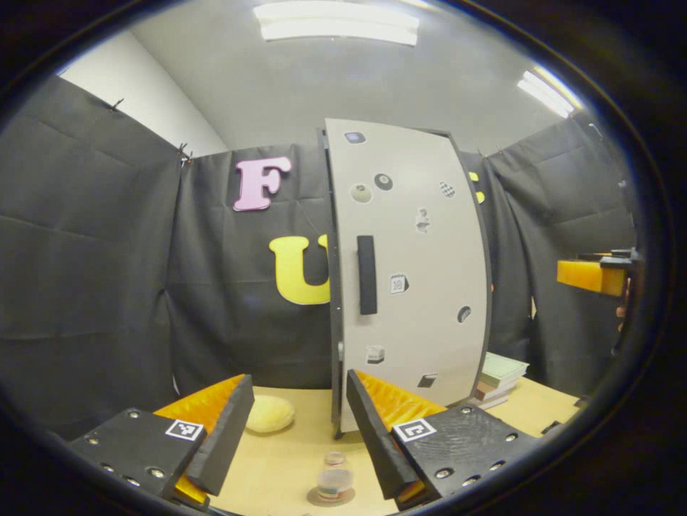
What is the direct line distance between the pale round fruit at (x=270, y=414) and pixel (x=243, y=133), in cm? Tell me briefly.
Answer:
As the crow flies, the pale round fruit at (x=270, y=414) to pixel (x=243, y=133) is 306.6 cm.
In this photo, does the pale round fruit at (x=270, y=414) lie less than 21 cm from the point the shot was taken from?
Answer:
nope
Camera distance of pixel (x=199, y=182), in cm? Tell me briefly.
Answer:
Pixel (x=199, y=182) appears at a camera distance of 101.2 cm.
Guess how far pixel (x=181, y=234) is from the lens. Report lengths in cm. Tell me briefly.
Answer:
Measured from the camera, pixel (x=181, y=234) is 89.9 cm away.
Does pixel (x=166, y=249) appear closer to the camera than pixel (x=237, y=99) in this picture?
Answer:
yep
I need the actual distance from pixel (x=308, y=185) to pixel (x=237, y=99), not the on-screen one. Report lengths in cm. Tell me briefly.
Answer:
The distance from pixel (x=308, y=185) to pixel (x=237, y=99) is 180.1 cm.
I want to know how far pixel (x=181, y=234) is from pixel (x=174, y=178). Report lengths in cm. Tell me briefly.
Answer:
The actual distance between pixel (x=181, y=234) and pixel (x=174, y=178) is close to 41.3 cm.
Depth of pixel (x=243, y=133) from the viewer, in cm? Tell me briefly.
Answer:
Pixel (x=243, y=133) is at a depth of 226.2 cm.
